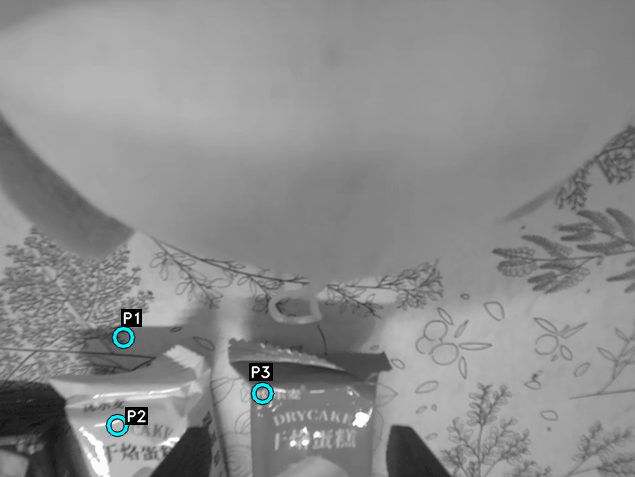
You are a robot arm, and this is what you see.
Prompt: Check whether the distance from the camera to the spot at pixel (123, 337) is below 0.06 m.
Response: nope

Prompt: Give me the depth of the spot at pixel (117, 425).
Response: 0.108 m.

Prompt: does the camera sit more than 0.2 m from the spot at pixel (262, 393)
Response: nope

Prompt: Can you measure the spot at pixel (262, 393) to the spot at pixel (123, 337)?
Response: Just about 0.056 m.

